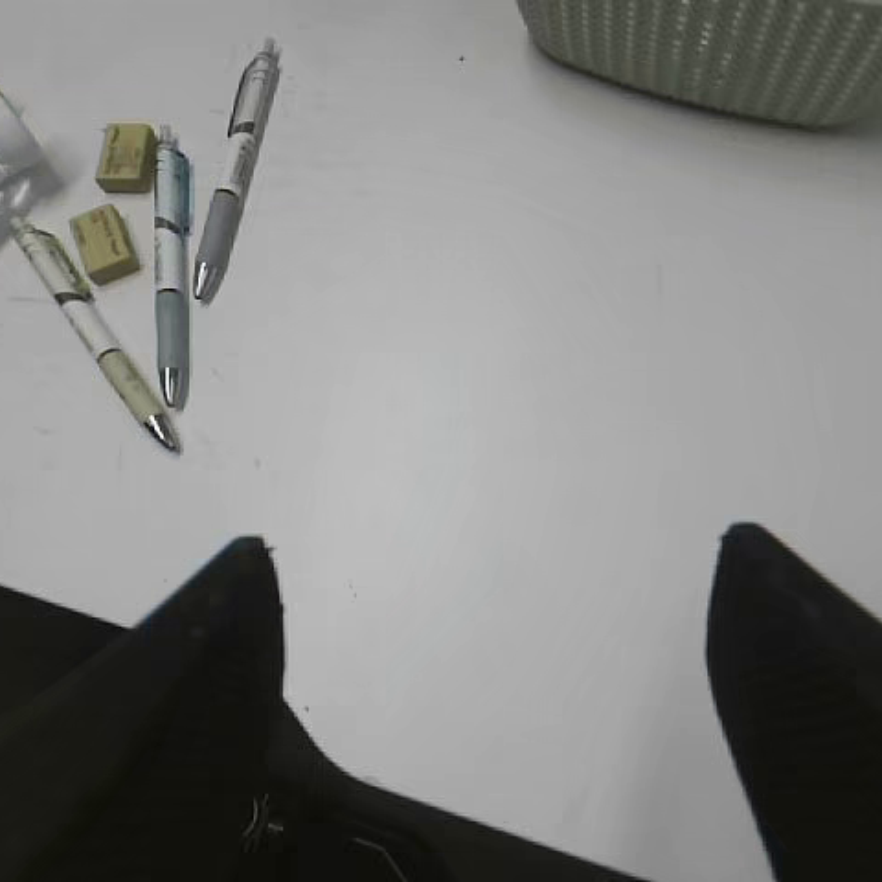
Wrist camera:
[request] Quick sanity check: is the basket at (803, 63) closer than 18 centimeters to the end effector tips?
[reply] no
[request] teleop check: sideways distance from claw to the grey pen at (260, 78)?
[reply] left by 11.0 centimeters
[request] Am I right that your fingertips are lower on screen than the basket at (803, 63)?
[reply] yes
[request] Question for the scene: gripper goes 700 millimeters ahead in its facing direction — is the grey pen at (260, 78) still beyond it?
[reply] no
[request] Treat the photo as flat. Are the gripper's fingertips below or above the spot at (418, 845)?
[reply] above
